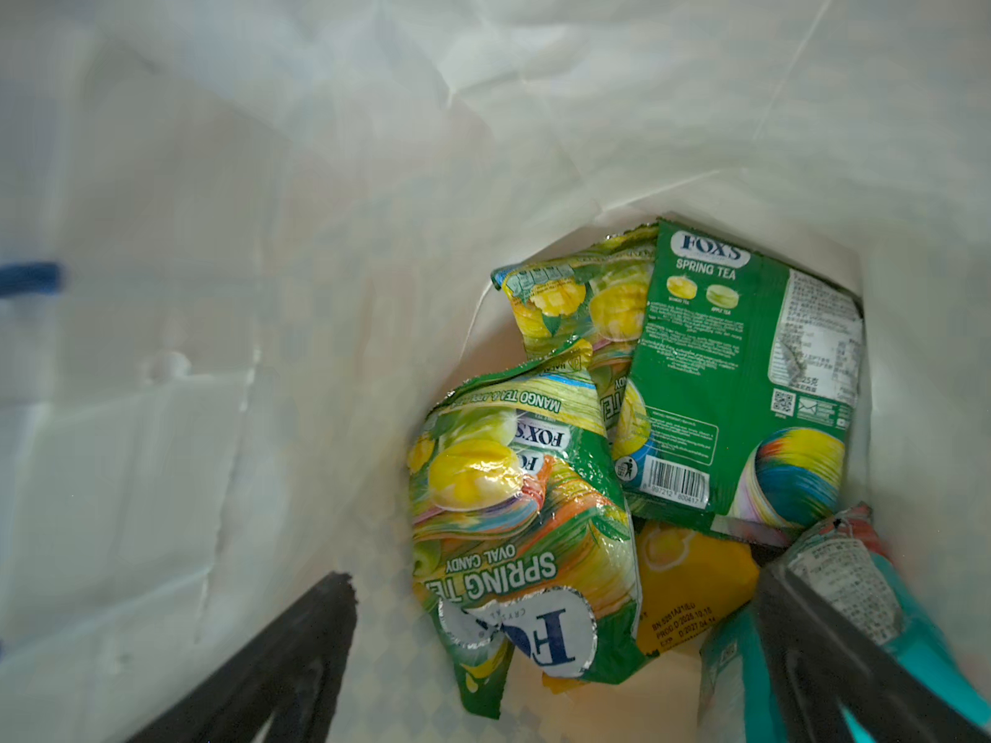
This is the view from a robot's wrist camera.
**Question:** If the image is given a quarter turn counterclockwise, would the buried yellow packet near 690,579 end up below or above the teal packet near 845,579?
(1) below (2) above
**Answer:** 1

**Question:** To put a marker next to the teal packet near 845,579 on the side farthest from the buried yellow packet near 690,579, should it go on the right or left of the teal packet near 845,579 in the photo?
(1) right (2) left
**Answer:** 1

